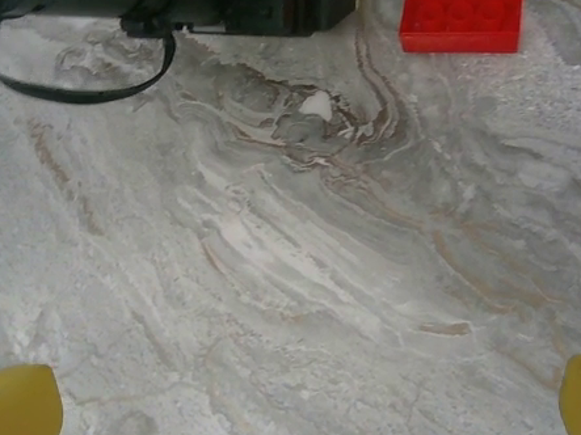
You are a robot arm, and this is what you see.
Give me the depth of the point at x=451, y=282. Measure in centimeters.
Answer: approx. 26 cm
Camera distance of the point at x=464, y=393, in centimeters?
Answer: approx. 24 cm
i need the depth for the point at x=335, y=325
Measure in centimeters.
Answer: approx. 27 cm
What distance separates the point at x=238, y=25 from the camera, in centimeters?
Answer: approx. 25 cm
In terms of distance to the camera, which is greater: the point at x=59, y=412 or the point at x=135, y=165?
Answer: the point at x=135, y=165
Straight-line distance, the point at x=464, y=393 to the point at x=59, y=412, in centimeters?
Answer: approx. 20 cm
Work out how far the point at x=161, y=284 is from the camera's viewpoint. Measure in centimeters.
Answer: approx. 31 cm
